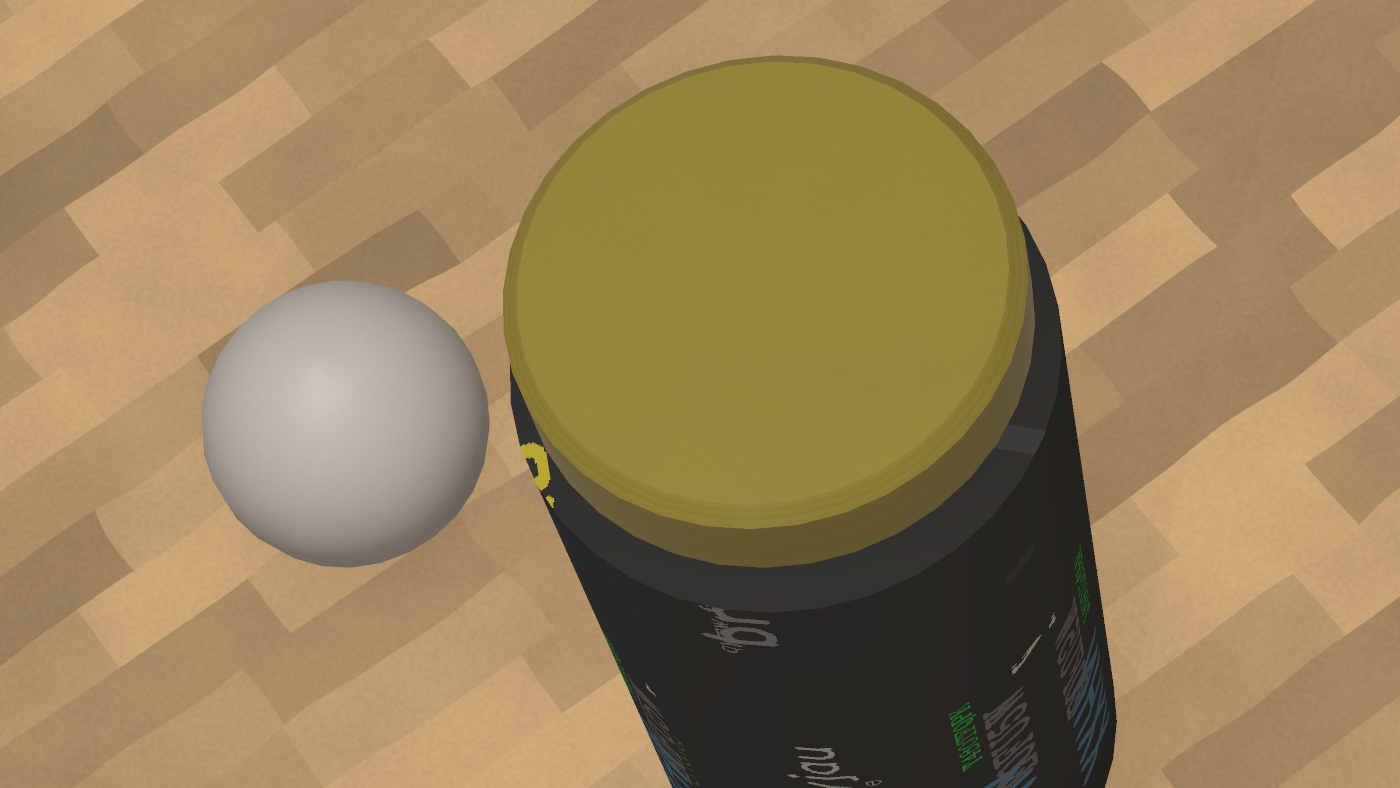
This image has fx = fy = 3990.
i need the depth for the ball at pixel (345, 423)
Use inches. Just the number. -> 22.6
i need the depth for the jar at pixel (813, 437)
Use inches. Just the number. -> 17.4
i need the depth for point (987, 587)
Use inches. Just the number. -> 18.6
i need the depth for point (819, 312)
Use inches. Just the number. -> 17.7
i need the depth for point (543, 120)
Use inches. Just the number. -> 25.1
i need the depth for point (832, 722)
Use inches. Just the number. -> 19.2
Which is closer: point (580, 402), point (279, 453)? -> point (580, 402)
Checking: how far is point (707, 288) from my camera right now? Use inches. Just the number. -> 17.8
